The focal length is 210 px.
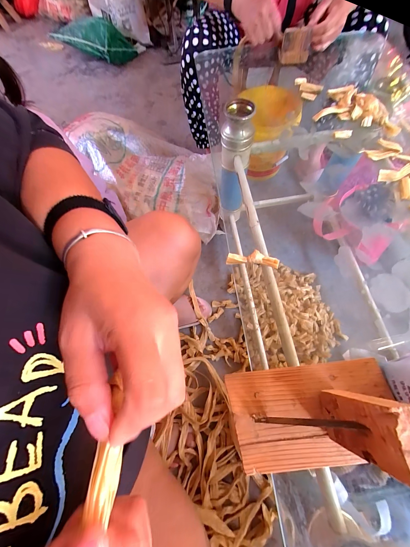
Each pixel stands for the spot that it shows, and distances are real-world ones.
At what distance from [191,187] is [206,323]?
505 millimetres

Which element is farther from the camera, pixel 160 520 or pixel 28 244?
pixel 160 520

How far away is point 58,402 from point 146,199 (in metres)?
0.719

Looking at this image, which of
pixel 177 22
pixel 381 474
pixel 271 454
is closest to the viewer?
pixel 271 454

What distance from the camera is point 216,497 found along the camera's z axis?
545 millimetres

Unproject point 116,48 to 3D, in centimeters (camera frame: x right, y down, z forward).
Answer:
(-52.5, -133.8, 128.3)

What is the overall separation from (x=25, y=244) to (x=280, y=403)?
0.279 metres

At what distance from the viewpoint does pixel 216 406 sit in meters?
0.623

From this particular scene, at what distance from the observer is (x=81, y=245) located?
0.175 metres

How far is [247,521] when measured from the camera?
0.519 meters

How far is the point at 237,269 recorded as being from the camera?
0.802 metres

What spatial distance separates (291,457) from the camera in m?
0.204

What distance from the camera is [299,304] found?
0.701m

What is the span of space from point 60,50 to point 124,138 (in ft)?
3.731

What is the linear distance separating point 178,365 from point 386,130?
573mm

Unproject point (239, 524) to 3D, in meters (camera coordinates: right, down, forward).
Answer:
(0.084, 0.617, 0.524)

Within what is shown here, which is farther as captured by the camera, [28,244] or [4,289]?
[28,244]

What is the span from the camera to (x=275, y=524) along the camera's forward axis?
1.777 feet

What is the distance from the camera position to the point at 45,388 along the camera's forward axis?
168 mm

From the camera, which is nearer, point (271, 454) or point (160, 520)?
point (271, 454)

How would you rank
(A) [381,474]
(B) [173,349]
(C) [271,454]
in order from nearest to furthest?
(B) [173,349] < (C) [271,454] < (A) [381,474]

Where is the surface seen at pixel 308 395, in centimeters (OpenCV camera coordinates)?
(10.8, 12.8, 22.3)

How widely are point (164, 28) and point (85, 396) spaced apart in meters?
1.809
